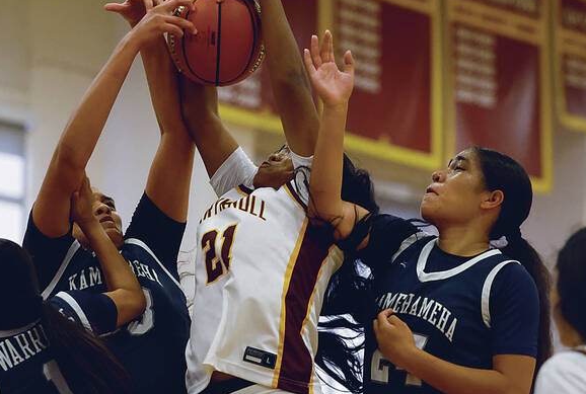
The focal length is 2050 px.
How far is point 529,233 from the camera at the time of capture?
1386 cm

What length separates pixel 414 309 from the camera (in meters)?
4.93

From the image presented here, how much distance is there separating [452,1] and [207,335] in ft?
25.7

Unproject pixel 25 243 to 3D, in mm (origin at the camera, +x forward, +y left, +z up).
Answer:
(5356, 698, -122)

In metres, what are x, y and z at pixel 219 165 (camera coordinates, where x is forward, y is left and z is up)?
(5.63, 0.20, 0.09)

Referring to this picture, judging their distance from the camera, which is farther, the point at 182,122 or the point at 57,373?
the point at 182,122

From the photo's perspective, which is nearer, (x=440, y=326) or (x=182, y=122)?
(x=440, y=326)

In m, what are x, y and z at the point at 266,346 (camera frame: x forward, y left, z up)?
(4.83, 0.06, -0.35)

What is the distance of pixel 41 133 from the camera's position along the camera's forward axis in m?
11.3

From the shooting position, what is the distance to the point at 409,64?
12143 mm

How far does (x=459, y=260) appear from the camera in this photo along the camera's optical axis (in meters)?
5.00

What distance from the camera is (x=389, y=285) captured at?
201 inches

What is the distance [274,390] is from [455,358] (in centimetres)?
43

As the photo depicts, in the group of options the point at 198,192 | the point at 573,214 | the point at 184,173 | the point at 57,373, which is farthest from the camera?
the point at 573,214

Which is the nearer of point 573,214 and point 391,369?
point 391,369

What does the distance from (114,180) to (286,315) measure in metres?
6.68

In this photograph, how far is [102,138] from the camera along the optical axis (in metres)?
11.7

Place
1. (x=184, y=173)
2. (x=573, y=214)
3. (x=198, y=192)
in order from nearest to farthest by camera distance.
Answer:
(x=184, y=173) < (x=198, y=192) < (x=573, y=214)

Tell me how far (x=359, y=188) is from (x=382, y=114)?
6484mm

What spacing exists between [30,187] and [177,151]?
563 centimetres

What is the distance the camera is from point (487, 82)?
41.6 feet

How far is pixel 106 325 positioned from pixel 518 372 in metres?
1.02

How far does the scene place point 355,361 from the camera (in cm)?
548
